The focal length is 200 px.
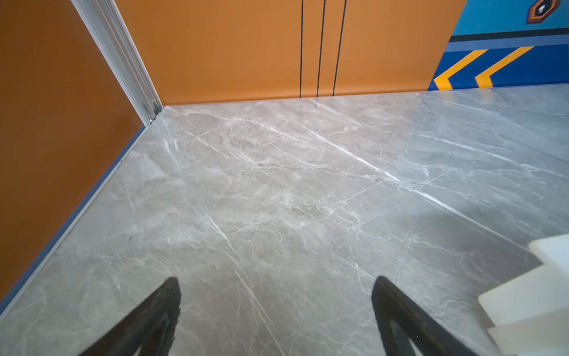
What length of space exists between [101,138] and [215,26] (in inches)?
10.88

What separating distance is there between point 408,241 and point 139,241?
0.925ft

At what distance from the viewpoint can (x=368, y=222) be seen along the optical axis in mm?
216

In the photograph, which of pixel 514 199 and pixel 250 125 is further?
pixel 250 125

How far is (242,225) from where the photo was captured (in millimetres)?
222

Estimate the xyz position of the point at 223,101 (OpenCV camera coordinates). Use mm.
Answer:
(-128, -157, 462)

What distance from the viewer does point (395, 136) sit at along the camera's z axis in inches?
12.23

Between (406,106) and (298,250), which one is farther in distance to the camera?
(406,106)

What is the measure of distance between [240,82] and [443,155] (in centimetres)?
38.5

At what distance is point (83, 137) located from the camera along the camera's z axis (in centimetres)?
32.2

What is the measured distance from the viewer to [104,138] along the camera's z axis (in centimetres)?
35.8

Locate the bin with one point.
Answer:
(523, 296)

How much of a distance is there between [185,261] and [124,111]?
361 mm

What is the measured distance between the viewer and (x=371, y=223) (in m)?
0.215

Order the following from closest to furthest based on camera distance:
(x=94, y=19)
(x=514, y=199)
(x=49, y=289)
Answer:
(x=49, y=289), (x=514, y=199), (x=94, y=19)

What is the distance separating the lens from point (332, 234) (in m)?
0.209

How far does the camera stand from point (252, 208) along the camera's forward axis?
237 millimetres

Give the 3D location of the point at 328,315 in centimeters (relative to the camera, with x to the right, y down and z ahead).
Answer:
(4.1, 10.7, 16.2)
